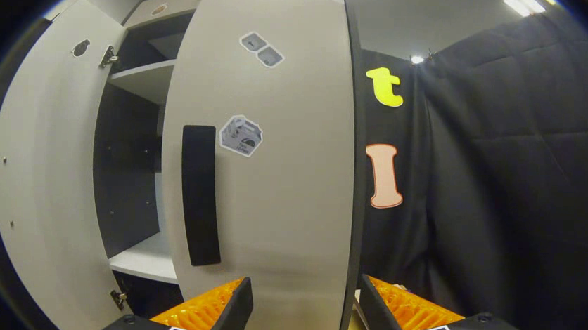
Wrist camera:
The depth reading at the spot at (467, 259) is 66.1 cm.
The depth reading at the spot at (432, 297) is 77.6 cm.
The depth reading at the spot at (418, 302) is 8.6 cm.
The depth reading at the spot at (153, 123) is 54.4 cm.
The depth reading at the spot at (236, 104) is 25.8 cm.
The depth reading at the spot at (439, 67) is 86.5 cm.
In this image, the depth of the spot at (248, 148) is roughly 26.1 cm.
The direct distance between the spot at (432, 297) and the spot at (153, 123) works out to 143.2 cm.
